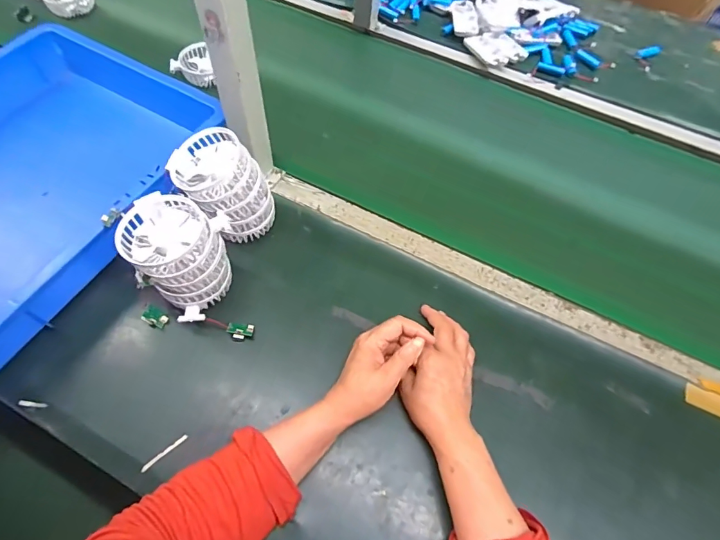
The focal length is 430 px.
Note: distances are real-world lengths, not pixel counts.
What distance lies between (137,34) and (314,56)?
429 millimetres

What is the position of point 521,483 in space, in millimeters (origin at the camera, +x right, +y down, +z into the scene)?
(174, 231, 466)

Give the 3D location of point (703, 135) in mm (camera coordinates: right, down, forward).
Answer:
(594, -232, 762)

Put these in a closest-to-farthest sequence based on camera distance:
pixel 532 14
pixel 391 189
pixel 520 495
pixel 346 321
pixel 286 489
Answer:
pixel 286 489 < pixel 520 495 < pixel 346 321 < pixel 391 189 < pixel 532 14

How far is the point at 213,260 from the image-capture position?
1.575 ft

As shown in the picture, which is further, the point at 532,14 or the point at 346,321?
the point at 532,14

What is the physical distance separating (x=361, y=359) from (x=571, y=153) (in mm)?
578

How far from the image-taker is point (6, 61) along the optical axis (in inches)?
24.76

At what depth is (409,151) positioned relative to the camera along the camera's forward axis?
74.5 centimetres

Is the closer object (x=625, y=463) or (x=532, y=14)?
(x=625, y=463)

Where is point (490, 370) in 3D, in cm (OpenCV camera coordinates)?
(15.5, 12.0, 51.3)

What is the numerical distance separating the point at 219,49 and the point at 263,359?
357 mm

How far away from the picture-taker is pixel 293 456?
419mm

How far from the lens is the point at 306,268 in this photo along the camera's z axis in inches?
22.87

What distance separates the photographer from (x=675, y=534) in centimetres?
43.8

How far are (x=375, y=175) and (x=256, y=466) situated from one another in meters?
0.508

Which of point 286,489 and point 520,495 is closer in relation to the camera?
point 286,489

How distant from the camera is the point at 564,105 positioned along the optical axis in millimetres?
772

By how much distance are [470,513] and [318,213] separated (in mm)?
410

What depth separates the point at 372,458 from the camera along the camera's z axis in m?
0.464

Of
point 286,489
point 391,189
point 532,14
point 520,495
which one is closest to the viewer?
point 286,489

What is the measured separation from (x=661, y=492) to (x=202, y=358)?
52.4cm

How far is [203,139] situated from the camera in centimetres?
52.1
